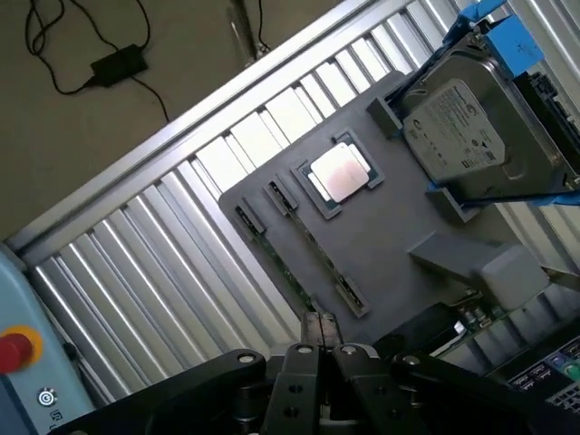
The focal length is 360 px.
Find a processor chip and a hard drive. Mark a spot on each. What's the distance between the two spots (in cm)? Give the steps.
Processor chip: pixel (341, 171), depth ≈ 31.2 cm
Hard drive: pixel (490, 135), depth ≈ 21.0 cm
Gap in the image plane ≈ 7.5 cm
Depth gap = 31.2 - 21.0 = 10.2 cm
Straight-line distance = √(gap in the image plane² + depth gap²) = √(7.5² + 10.2²) = 12.7 cm
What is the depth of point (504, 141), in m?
0.203
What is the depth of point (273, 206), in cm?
32.9
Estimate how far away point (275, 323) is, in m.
0.341
